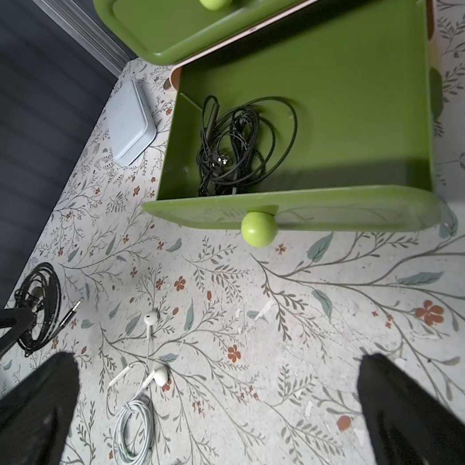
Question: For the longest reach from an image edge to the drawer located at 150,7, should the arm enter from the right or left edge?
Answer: right

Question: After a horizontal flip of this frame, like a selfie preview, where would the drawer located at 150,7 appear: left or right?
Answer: right

